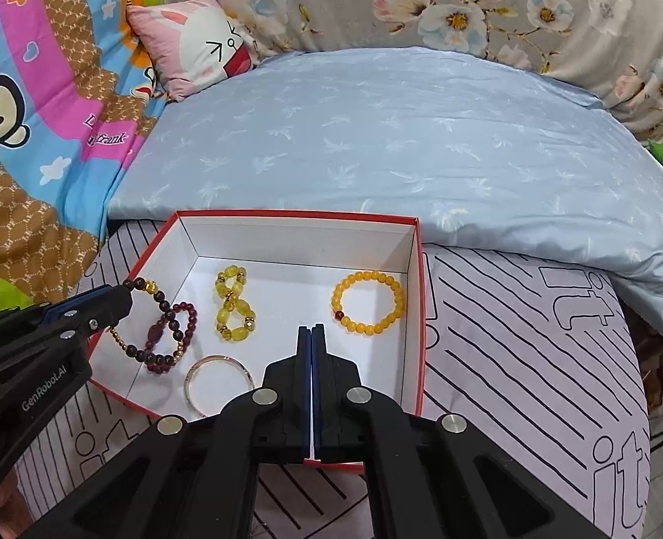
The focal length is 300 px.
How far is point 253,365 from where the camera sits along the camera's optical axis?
0.228m

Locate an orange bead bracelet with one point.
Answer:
(369, 302)

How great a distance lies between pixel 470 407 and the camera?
191 mm

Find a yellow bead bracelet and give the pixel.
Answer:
(233, 305)

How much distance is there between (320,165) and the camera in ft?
1.159

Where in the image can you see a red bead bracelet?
(180, 329)

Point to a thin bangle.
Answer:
[218,380]

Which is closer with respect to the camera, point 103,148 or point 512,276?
point 512,276

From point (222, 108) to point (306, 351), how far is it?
612 mm

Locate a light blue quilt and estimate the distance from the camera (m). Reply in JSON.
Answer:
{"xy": [383, 143], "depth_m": 0.386}

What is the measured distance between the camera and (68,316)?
9.3 centimetres

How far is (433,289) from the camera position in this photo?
264mm

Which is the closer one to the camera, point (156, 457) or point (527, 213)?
point (156, 457)

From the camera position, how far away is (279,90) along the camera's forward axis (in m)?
0.589

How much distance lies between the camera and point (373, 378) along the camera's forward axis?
0.712 ft

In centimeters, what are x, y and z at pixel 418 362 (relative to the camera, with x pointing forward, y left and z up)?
(16.2, -4.9, -5.3)

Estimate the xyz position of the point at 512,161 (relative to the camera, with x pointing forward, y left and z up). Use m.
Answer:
(0.355, -0.258, 0.149)

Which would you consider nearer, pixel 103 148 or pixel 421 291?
pixel 421 291

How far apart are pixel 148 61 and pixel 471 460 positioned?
0.963 m

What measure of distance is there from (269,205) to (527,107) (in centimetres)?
64.8

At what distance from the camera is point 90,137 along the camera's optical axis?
0.394 metres
